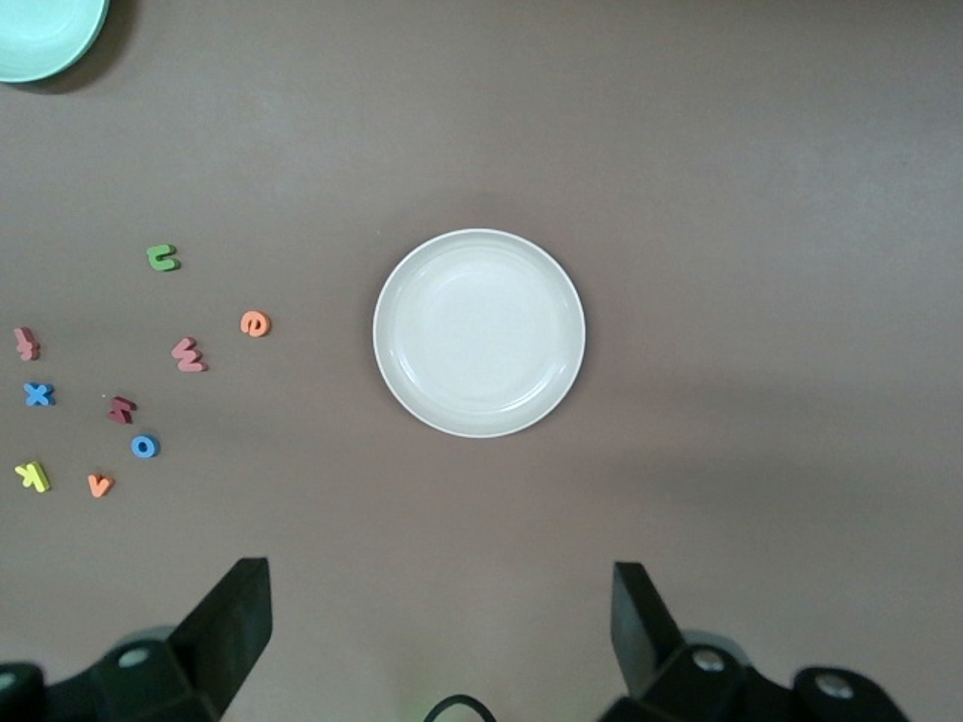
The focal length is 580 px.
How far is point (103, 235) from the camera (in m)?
0.57
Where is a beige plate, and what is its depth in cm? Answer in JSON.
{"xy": [479, 331], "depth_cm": 56.3}
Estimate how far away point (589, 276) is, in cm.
55.0
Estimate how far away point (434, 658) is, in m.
0.65
